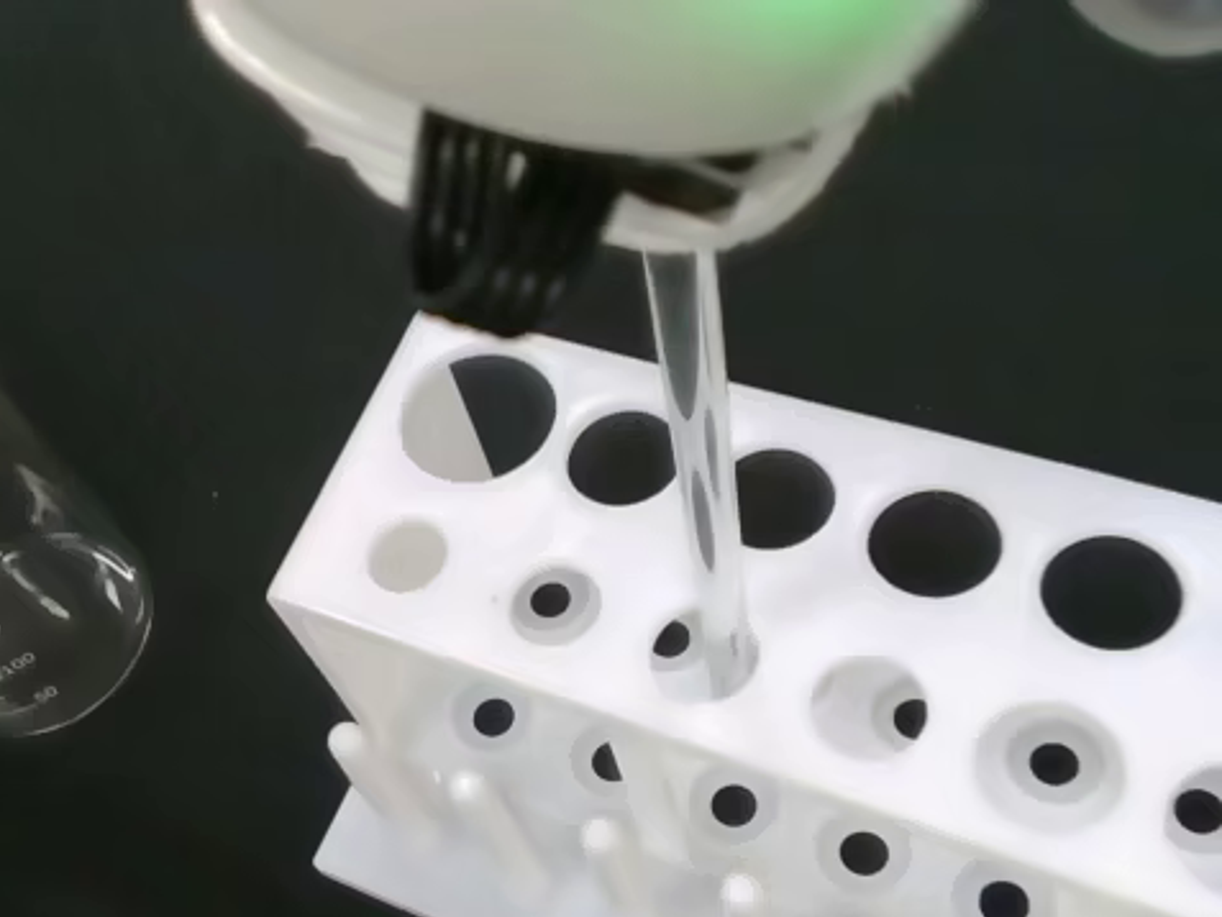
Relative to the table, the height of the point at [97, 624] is 2.3 cm.
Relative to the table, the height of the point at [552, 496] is 9.0 cm.
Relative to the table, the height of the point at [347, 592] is 8.8 cm.
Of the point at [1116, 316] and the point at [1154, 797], the point at [1116, 316] is lower.
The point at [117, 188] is 0.0 cm above the table.
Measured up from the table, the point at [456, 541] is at 8.9 cm.
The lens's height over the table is 34.1 cm.
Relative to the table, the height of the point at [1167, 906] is 8.7 cm.
